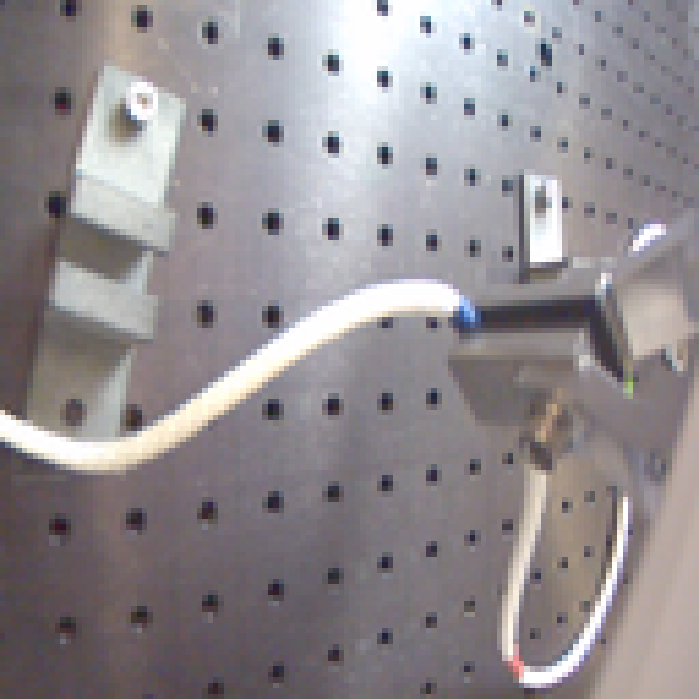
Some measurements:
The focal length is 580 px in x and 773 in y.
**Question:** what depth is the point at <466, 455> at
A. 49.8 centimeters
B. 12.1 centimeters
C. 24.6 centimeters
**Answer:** C

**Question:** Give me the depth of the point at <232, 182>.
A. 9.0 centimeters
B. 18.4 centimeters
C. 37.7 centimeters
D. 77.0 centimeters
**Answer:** B

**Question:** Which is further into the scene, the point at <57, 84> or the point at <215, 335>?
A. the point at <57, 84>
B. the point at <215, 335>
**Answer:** B

